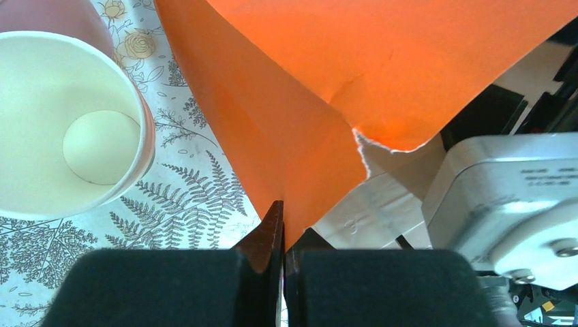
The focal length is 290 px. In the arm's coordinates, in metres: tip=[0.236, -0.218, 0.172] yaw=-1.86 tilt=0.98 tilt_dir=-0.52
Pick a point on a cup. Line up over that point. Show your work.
Cup: at (77, 124)
Going straight down, the gripper lands at: (238, 194)
Offset right in the image ≈ -0.133 m
Offset up in the image ≈ 0.058 m
Image right, in the arm's axes = (cos(yaw), sin(yaw)) = (cos(-1.86), sin(-1.86)) = (-0.285, -0.958)
Image up, in the arm's axes = (-sin(yaw), cos(yaw)) = (0.958, -0.285)
Move = offset right · image right + offset up · image up = -0.133 · (-0.285, -0.958) + 0.058 · (0.958, -0.285) = (0.093, 0.111) m
New position = tip + move = (0.236, -0.218) + (0.093, 0.111) = (0.329, -0.107) m
Length of the move = √(0.093² + 0.111²) = 0.145 m
Lined up already (within 0.02 m)? 0.145 ≥ 0.02, so no
